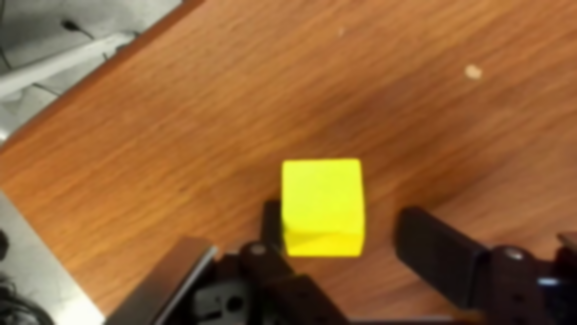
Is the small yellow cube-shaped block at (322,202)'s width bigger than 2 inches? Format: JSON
{"estimate": false}

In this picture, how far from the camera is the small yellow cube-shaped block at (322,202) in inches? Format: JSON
{"estimate_in": 5.8}

